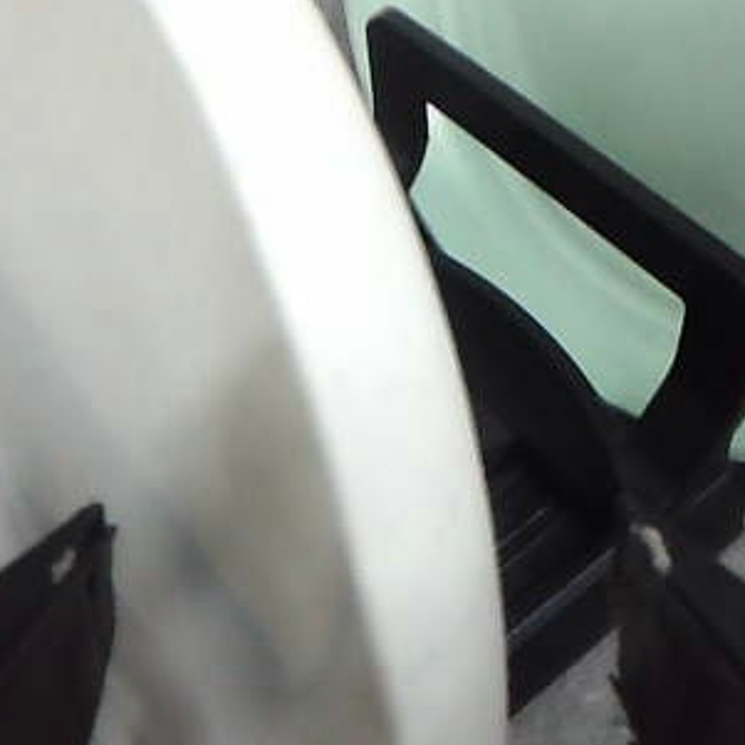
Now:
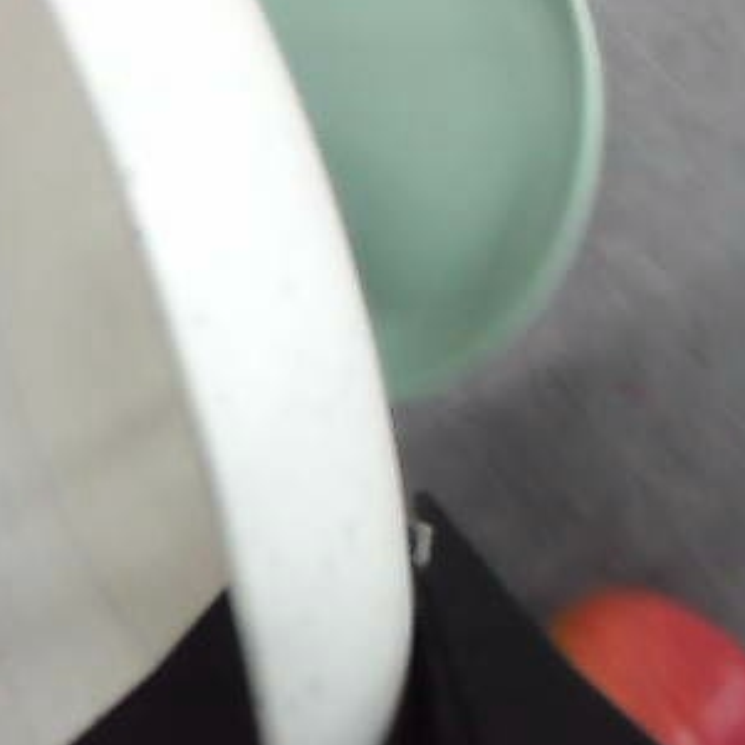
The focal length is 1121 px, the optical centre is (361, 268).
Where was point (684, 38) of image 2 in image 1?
out of view
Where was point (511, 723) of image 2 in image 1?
on the gripper
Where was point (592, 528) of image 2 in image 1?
out of view
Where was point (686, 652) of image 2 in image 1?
out of view
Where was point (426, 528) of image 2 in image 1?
on the gripper
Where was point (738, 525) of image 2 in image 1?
out of view
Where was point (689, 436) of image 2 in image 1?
out of view
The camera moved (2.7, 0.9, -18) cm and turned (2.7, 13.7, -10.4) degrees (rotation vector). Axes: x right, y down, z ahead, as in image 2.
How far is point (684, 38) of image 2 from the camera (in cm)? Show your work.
In image 1: out of view, so can't triangulate
Depth ≈ 64.5 cm
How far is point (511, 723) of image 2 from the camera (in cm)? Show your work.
In image 1: it moves with the camera, so can't triangulate
Depth ≈ 8.1 cm
